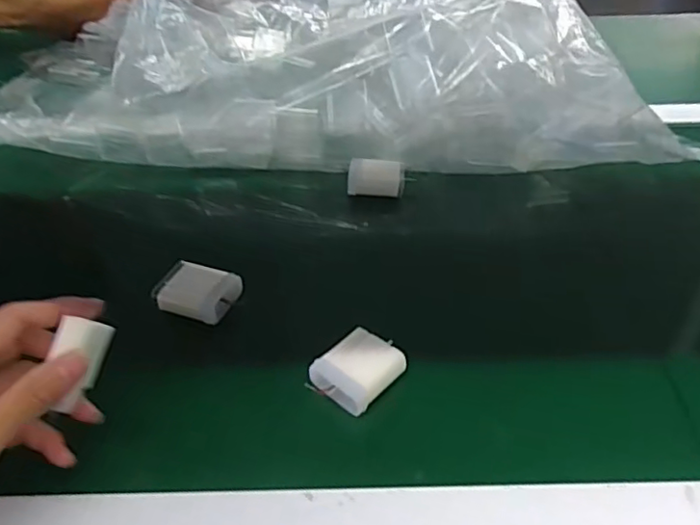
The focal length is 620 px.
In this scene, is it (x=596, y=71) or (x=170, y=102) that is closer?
(x=596, y=71)

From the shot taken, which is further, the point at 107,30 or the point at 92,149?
the point at 107,30

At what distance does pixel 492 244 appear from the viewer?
614mm

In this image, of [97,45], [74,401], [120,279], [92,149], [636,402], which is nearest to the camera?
[74,401]

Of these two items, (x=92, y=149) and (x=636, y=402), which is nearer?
(x=636, y=402)

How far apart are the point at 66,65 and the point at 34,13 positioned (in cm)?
11.9

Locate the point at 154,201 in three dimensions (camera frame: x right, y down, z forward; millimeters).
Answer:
(-207, -64, 652)

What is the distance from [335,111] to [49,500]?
38.7 centimetres

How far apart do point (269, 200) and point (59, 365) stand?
12.71 inches

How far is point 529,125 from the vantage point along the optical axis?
566 millimetres

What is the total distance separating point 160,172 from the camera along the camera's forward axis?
0.607 m

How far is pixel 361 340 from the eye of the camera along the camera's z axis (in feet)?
1.337

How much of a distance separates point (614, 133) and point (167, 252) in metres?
0.479

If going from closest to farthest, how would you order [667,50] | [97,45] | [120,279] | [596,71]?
1. [596,71]
2. [120,279]
3. [97,45]
4. [667,50]

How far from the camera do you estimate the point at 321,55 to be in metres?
0.647

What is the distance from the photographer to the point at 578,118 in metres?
0.560

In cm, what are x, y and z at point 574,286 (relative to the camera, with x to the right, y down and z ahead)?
(23.1, 2.5, 63.9)

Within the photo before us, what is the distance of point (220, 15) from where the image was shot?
0.754 meters

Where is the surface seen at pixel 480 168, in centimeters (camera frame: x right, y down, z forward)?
(12.5, -9.0, 58.5)

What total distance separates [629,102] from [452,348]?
28.1cm

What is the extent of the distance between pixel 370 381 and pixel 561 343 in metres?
0.336

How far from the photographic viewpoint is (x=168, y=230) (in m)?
0.684

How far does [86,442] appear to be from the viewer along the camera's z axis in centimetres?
36.3
